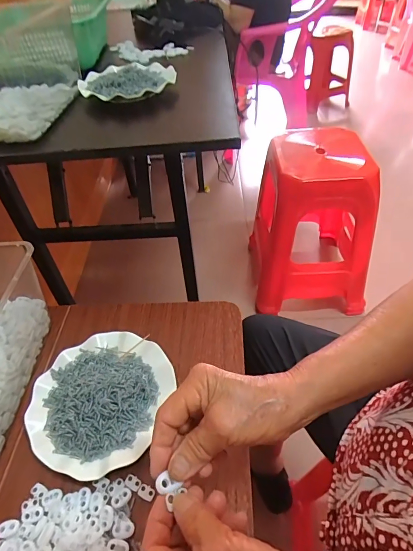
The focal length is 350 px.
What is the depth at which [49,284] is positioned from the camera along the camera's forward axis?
904 millimetres

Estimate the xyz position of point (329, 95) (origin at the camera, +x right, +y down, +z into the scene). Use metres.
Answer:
(0.847, -1.234, 2.435)

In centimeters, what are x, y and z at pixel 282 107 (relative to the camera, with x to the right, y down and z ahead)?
(45.6, -99.9, 211.4)

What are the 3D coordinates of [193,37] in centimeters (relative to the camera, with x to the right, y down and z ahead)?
(-3.6, -64.4, 96.0)

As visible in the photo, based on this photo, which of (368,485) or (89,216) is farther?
(89,216)

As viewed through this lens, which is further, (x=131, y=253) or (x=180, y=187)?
(x=131, y=253)

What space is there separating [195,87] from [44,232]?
18.05 inches

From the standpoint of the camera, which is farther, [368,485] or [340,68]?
[340,68]

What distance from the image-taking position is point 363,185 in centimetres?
91.8

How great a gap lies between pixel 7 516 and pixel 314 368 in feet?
1.21

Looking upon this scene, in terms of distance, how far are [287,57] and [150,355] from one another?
2.05 m

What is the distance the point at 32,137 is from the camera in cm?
55.7

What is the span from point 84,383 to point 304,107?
7.749ft

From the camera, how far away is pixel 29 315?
51.9 cm

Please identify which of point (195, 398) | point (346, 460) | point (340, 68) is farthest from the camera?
point (340, 68)

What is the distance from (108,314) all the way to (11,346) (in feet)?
0.49

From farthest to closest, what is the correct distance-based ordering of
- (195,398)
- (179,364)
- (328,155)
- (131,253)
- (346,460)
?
(131,253)
(328,155)
(179,364)
(346,460)
(195,398)

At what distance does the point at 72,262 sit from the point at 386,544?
1614mm

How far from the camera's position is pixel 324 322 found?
119.1 centimetres

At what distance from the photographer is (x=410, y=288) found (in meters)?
0.32

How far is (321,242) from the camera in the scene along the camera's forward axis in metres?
1.48

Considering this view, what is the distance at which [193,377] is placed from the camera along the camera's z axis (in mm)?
274

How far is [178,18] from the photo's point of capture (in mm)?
1021
